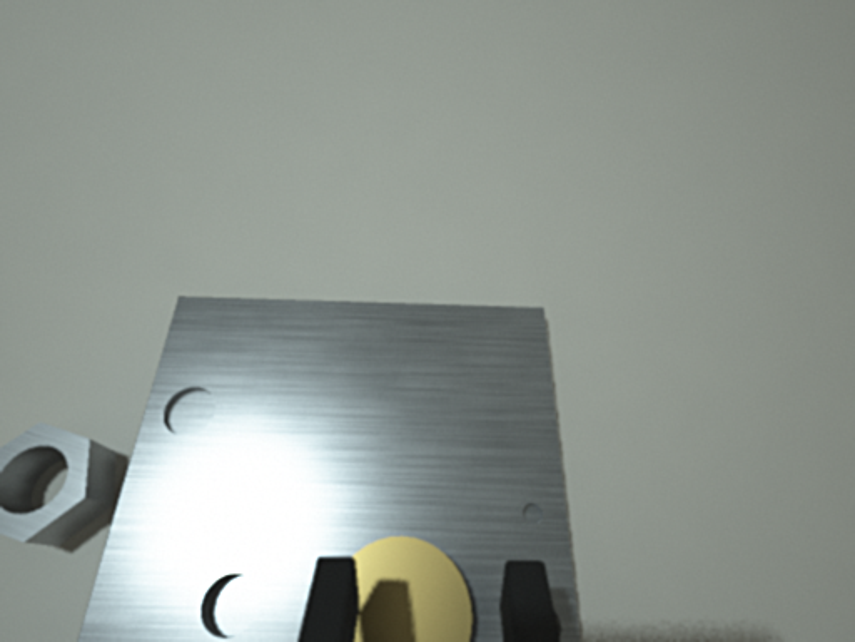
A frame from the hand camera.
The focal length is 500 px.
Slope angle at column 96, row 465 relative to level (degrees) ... 89°
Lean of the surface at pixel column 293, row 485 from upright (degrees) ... 90°
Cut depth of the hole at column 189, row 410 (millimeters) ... 3 mm
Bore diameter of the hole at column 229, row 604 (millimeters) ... 17 mm
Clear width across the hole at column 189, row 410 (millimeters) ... 18 mm
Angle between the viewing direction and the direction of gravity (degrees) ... 28°
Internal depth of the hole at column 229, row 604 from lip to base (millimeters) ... 8 mm
